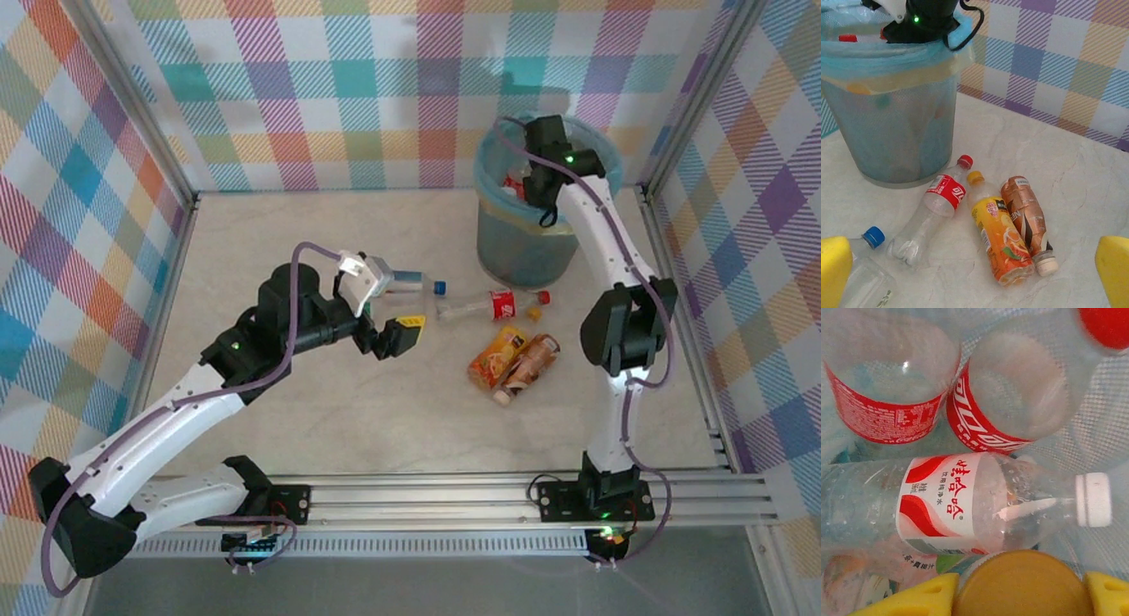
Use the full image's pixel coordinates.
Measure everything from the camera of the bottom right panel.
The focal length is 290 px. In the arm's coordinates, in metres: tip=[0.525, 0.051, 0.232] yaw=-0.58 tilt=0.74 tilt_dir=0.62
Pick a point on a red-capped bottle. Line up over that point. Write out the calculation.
Red-capped bottle: pixel (1006, 403)
Going straight down, the gripper lands at: (1022, 590)
Offset right in the picture: about 0.002 m
Offset up in the picture: about 0.081 m
Picture right, in the arm's axes = (cos(yaw), sin(yaw)) = (cos(-0.58), sin(-0.58)) = (0.836, -0.548)
Picture up, in the arm's axes = (-sin(yaw), cos(yaw)) = (0.548, 0.836)
Move = offset right * picture right + offset up * picture up = 0.002 * (0.836, -0.548) + 0.081 * (0.548, 0.836) = (0.046, 0.067) m
New position = tip + move = (0.525, 0.051) + (0.046, 0.067) = (0.571, 0.118) m
Length of the move = sqrt(0.046^2 + 0.067^2) = 0.081 m
Already lined up (within 0.02 m)? 0.081 >= 0.02, so no
